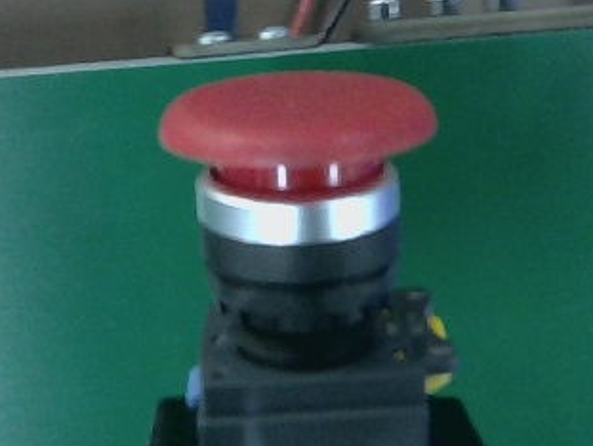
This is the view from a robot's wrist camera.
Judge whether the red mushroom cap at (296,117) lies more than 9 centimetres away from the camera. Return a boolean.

True

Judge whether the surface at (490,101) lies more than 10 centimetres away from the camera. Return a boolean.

True

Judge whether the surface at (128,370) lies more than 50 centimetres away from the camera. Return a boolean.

False

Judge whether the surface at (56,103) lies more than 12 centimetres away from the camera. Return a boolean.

True

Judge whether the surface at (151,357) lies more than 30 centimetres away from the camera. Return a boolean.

False

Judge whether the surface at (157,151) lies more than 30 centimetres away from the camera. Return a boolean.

False

